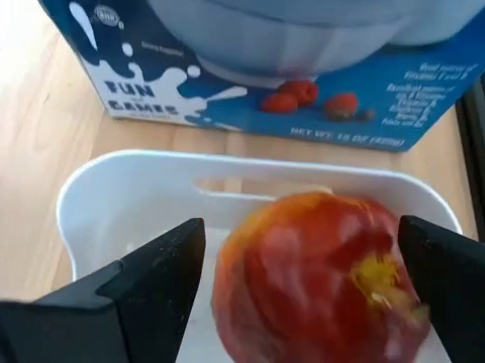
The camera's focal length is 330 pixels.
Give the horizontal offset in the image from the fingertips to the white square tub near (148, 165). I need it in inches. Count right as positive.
-2.1
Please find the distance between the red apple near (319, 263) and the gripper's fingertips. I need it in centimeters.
1.8
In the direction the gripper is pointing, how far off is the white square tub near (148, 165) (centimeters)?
1.4
